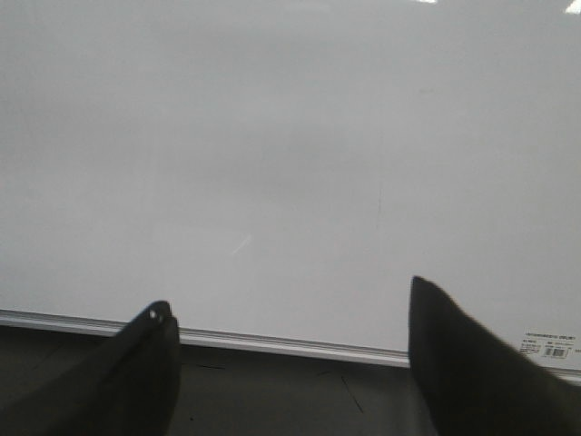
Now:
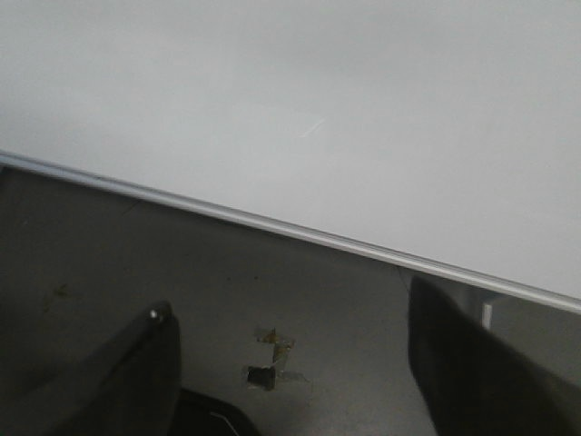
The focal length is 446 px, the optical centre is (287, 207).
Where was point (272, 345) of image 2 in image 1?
out of view
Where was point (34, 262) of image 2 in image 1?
out of view
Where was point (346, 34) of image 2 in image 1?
[233, 136]
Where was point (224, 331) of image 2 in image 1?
out of view
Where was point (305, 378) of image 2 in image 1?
out of view
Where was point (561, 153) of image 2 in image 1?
[441, 220]
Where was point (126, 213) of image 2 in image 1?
[40, 365]
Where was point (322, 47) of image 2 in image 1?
[213, 149]
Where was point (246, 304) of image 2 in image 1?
out of view
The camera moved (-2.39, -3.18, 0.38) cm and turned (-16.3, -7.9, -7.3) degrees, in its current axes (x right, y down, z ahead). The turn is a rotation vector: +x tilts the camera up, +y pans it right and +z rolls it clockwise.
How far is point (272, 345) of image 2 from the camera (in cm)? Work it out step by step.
Match in image 1: out of view, so can't triangulate
Estimated depth ~ 104.4 cm
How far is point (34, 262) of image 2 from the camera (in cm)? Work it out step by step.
Match in image 1: out of view, so can't triangulate
Estimated depth ~ 112.2 cm
